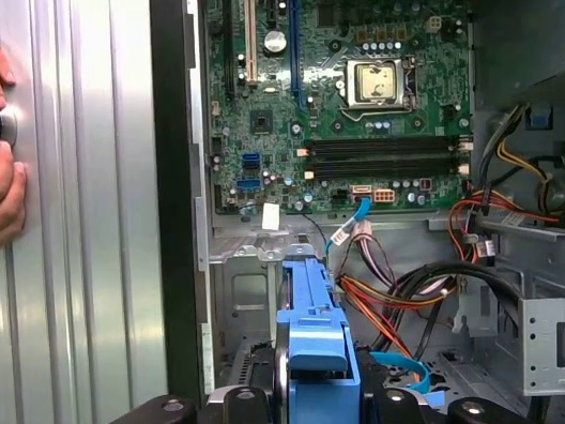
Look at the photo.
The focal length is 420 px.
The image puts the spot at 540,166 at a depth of 0.406 m.
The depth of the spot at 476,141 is 0.405 m.
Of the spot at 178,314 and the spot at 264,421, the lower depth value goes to the spot at 264,421.
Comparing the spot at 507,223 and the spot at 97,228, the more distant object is the spot at 97,228.
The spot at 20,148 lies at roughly 0.421 m from the camera.
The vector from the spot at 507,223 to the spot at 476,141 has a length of 0.092 m.
